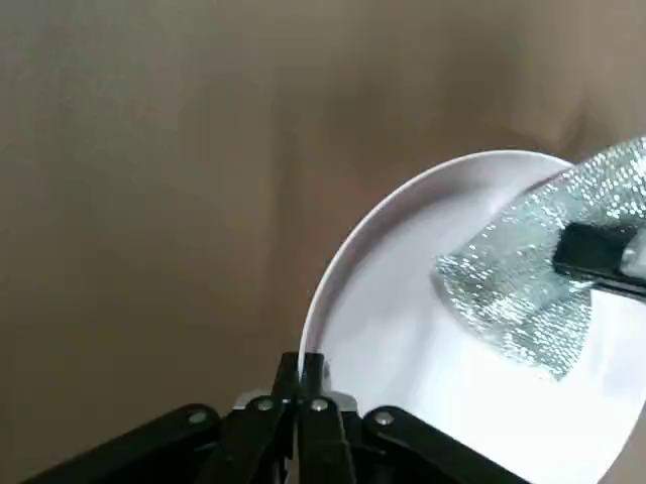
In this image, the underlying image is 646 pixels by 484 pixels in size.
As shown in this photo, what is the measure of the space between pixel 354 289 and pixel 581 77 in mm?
155

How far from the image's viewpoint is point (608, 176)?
17.2 centimetres

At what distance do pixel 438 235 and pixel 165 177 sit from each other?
4.46 inches

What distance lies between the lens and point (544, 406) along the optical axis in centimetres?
19.7

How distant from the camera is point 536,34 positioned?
0.179 meters

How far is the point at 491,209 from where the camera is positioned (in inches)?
6.82

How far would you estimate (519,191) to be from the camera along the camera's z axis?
172 mm

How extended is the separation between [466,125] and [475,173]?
2.9cm

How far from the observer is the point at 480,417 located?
0.621 feet

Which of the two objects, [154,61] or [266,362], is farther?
[266,362]

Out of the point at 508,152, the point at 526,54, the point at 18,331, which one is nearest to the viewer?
the point at 18,331

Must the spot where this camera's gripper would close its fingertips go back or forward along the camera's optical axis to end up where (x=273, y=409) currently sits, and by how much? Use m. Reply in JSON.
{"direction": "back", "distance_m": 0.049}

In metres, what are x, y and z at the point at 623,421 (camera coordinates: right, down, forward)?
(0.150, 0.088, 0.195)

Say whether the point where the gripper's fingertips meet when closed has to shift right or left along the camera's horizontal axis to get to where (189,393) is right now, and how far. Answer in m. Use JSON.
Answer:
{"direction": "left", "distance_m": 0.046}

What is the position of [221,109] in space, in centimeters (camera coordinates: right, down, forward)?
(-3.8, -5.2, 14.6)

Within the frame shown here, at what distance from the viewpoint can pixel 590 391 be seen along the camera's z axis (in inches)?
7.85

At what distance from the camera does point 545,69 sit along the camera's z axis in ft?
0.601

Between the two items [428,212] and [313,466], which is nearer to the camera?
[313,466]

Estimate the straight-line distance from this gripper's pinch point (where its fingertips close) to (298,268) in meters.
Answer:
0.042

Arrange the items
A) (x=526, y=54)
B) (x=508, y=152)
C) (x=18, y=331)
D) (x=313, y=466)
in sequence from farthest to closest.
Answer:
(x=526, y=54), (x=508, y=152), (x=18, y=331), (x=313, y=466)

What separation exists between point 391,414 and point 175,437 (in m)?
0.055

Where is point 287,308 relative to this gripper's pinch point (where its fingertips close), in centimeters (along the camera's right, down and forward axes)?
(-0.7, -2.6, 0.7)

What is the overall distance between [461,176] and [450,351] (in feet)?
0.270

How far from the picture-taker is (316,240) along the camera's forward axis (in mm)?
163

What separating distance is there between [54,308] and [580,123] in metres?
0.245

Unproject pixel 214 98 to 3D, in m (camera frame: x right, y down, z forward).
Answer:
(-0.041, -0.055, 0.144)

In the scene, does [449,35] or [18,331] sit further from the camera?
[449,35]
